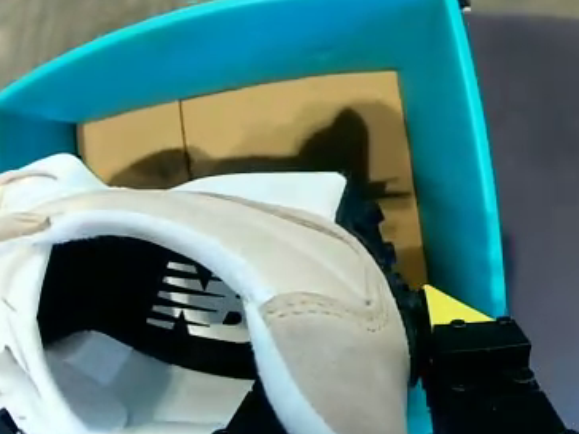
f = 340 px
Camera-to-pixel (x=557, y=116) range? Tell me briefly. It's roughly 27.5cm from the lens.
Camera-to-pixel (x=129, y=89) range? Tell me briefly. It's roughly 24.8cm from the lens.
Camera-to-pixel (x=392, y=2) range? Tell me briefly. It's roughly 16.2cm from the lens.
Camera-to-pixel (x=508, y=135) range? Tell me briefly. It's roughly 28.6cm from the lens.
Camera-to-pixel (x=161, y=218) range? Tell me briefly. It's roughly 8.5cm from the lens.
